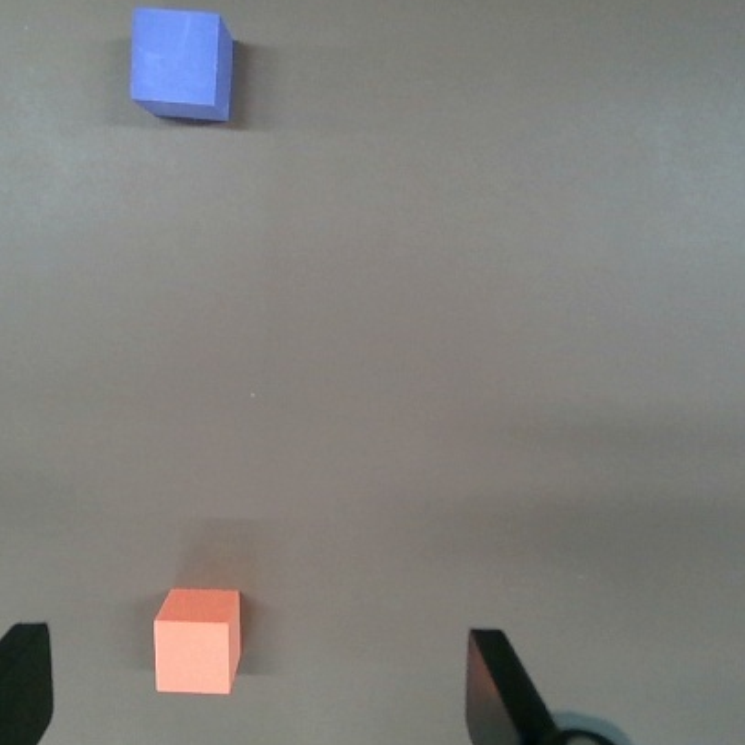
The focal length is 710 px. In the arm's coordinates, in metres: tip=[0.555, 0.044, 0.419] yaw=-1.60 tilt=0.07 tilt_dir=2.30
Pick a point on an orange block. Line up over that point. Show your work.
Orange block: at (200, 619)
Going straight down, the gripper lands at: (318, 373)
Gap right in the picture ≈ -0.097 m
Gap up in the picture ≈ -0.195 m
Picture right, in the arm's axes = (cos(yaw), sin(yaw)) = (cos(-1.60), sin(-1.60)) = (-0.029, -1.000)
Picture up, in the arm's axes = (-sin(yaw), cos(yaw)) = (1.000, -0.029)
Move = gap right × picture right + gap up × picture up = -0.097 × (-0.029, -1.000) + (-0.195) × (1.000, -0.029) = (-0.192, 0.103) m
New position = tip + move = (0.555, 0.044) + (-0.192, 0.103) = (0.363, 0.147) m
Distance to move = √((-0.192)² + 0.103²) = 0.218 m
Lined up before the move (within 0.02 m)? 0.218 ≥ 0.02, so no
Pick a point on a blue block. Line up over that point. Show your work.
Blue block: at (183, 50)
Going straight down, the gripper lands at: (318, 373)
Gap right in the picture ≈ -0.088 m
Gap up in the picture ≈ 0.235 m
Picture right, in the arm's axes = (cos(yaw), sin(yaw)) = (cos(-1.60), sin(-1.60)) = (-0.029, -1.000)
Picture up, in the arm's axes = (-sin(yaw), cos(yaw)) = (1.000, -0.029)
Move = gap right × picture right + gap up × picture up = -0.088 × (-0.029, -1.000) + 0.235 × (1.000, -0.029) = (0.238, 0.081) m
New position = tip + move = (0.555, 0.044) + (0.238, 0.081) = (0.793, 0.125) m
Distance to move = √(0.238² + 0.081²) = 0.251 m
Lined up before the move (within 0.02 m)? 0.251 ≥ 0.02, so no
